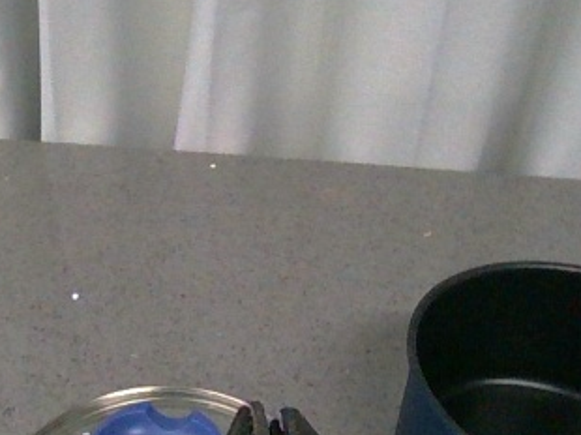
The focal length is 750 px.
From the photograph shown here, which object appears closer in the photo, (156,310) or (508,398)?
(508,398)

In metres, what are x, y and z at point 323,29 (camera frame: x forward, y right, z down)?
(0.671, 0.026, -0.162)

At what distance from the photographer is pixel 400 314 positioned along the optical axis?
51.4 centimetres

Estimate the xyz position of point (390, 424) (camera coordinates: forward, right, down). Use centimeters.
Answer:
(42.0, 5.5, 11.6)

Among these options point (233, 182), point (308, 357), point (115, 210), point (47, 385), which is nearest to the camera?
point (47, 385)

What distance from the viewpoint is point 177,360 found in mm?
448

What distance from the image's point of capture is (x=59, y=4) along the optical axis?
628 mm

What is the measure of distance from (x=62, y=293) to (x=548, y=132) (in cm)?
45.0

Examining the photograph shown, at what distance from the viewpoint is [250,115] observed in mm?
695

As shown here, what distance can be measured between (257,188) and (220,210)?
0.180 feet

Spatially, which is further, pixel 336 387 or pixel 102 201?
pixel 102 201

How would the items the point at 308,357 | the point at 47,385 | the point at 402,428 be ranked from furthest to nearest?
1. the point at 308,357
2. the point at 47,385
3. the point at 402,428

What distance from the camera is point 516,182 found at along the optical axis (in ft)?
2.318

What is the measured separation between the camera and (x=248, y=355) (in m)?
0.460

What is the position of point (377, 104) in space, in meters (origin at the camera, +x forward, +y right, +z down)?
(0.682, 0.074, -0.098)

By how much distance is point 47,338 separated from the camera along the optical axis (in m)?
0.457

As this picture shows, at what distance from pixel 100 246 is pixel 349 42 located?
27.8cm

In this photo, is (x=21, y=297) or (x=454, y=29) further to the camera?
(x=454, y=29)

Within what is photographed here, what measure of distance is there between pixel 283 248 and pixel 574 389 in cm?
22.4

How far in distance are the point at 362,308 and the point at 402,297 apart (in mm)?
34

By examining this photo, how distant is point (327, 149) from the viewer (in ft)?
2.358

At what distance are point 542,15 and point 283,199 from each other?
0.866 feet

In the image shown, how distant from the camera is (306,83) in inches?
27.33
